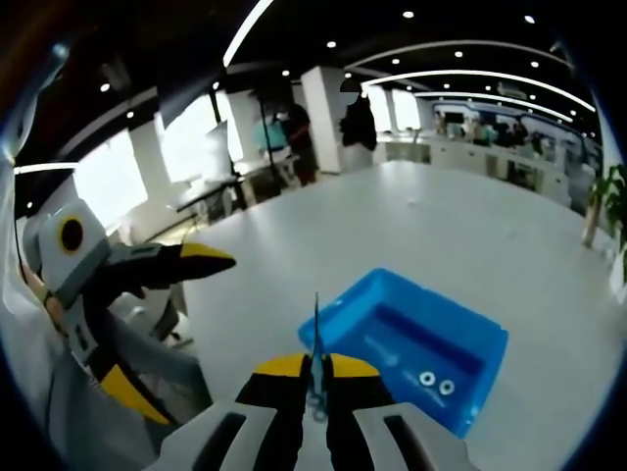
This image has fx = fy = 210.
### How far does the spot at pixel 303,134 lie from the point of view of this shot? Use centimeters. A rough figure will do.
216 cm.

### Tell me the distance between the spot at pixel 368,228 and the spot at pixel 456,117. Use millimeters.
4702 mm.

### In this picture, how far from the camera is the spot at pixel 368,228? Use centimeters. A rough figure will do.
44 cm.

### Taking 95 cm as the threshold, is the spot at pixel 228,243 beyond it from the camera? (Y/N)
N.

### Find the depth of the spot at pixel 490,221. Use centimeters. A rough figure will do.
37 cm.

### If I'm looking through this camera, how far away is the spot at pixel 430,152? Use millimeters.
2072 mm.

